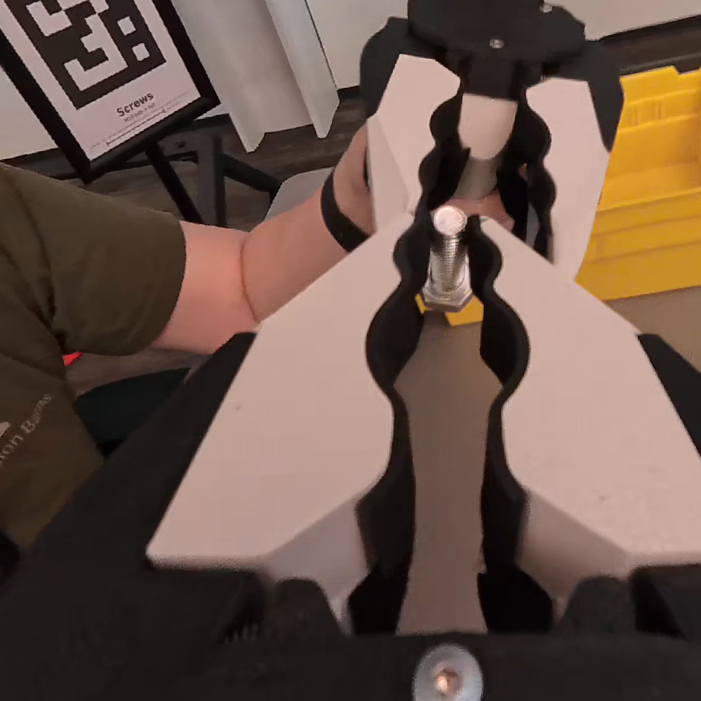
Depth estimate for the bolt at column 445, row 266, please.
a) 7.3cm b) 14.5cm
b
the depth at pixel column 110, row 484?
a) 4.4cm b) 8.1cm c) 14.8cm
b
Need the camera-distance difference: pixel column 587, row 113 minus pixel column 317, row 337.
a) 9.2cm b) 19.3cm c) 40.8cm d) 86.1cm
a
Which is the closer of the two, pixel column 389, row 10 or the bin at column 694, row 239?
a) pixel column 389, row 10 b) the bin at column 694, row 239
b
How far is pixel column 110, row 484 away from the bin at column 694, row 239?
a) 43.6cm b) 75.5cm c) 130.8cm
a
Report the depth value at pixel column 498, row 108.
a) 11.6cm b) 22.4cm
b
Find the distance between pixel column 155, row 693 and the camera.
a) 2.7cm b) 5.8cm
b
